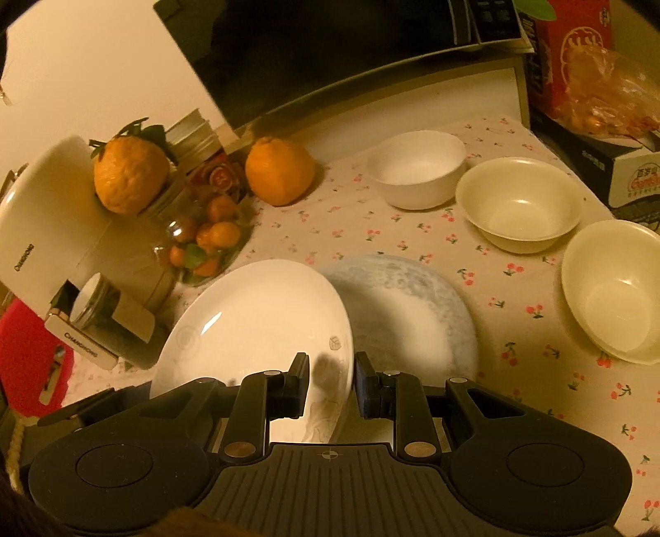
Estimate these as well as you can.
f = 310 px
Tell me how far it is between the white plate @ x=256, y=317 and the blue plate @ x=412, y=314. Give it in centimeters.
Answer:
10.9 cm
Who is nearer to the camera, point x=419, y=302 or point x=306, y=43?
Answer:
point x=419, y=302
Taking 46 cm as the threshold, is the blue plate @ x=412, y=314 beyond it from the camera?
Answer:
no
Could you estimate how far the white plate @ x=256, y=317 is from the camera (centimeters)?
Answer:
19.9 cm
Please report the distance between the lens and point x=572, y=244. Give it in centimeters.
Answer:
16.5 cm
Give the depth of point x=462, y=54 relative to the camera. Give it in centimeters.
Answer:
34.3 cm
